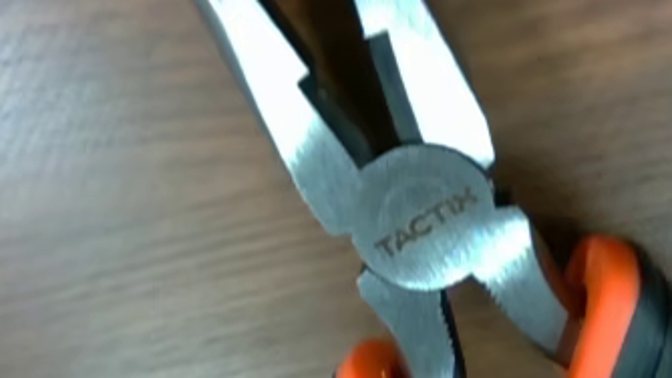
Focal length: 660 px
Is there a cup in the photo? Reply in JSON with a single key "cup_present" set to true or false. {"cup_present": false}
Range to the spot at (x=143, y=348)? It's 9.6 centimetres away.
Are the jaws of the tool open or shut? Open
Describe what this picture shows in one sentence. A close-up, slightly blurry view of metal pliers marked TACTIX, with orange and black handles, on a brown wood-grain surface.
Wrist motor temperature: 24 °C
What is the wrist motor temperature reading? 24 °C
